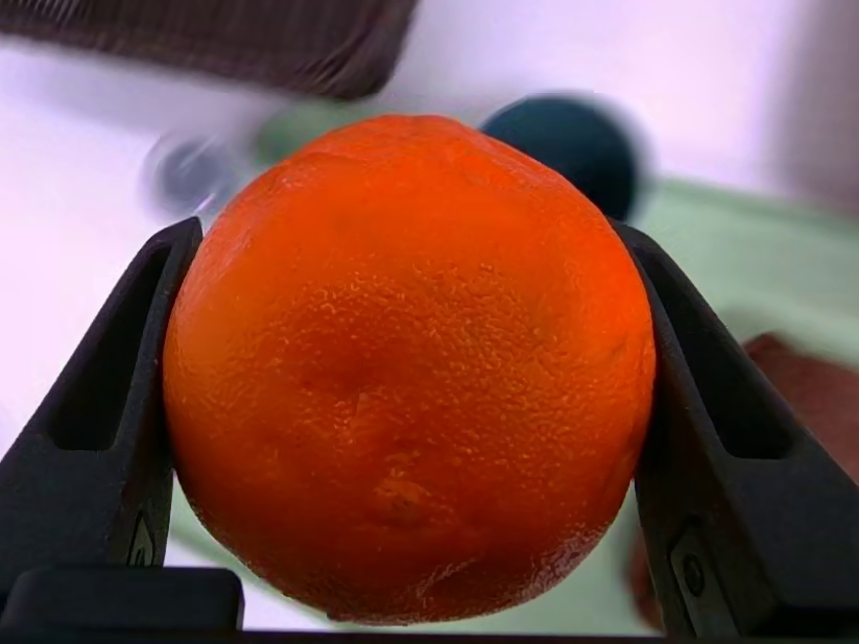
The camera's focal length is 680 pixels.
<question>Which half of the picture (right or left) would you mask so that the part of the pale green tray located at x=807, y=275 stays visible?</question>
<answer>left</answer>
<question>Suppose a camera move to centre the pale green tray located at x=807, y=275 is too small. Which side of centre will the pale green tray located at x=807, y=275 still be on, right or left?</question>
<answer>right</answer>
